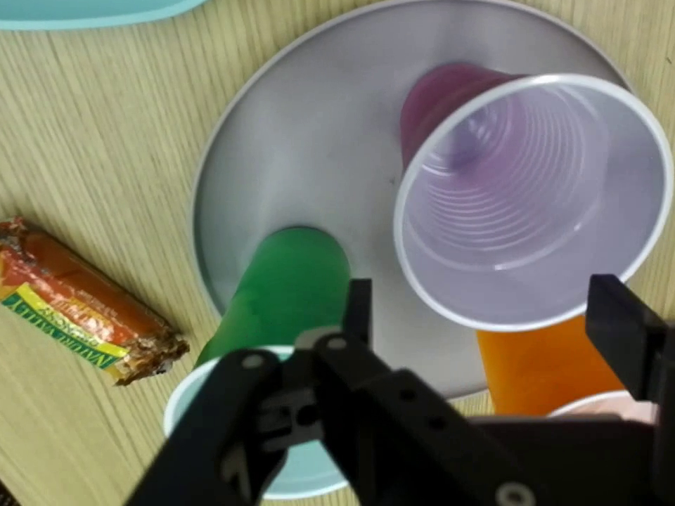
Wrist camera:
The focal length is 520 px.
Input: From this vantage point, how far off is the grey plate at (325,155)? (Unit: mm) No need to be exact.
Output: 278
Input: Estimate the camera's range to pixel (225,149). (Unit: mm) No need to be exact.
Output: 274
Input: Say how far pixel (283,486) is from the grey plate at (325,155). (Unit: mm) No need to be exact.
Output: 162
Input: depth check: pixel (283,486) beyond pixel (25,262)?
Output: no
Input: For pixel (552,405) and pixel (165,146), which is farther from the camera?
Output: pixel (165,146)
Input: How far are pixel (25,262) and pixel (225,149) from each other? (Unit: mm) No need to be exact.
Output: 119
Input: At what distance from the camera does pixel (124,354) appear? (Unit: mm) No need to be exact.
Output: 317
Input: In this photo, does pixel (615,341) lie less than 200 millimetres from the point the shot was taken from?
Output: yes
